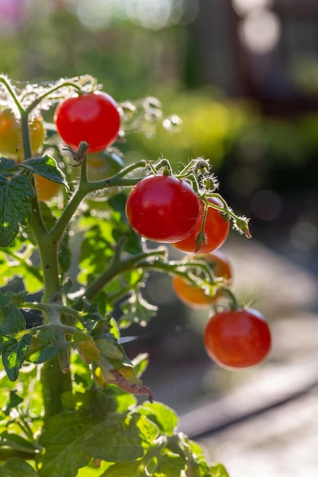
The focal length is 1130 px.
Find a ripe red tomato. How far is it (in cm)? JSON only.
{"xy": [162, 208], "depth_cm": 45.3}
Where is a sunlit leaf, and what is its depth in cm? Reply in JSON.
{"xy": [46, 168], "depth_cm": 45.7}
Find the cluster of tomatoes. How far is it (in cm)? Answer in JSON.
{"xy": [182, 232], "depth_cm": 46.0}
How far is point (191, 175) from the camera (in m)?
0.464
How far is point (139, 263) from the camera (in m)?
0.535
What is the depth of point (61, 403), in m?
0.519
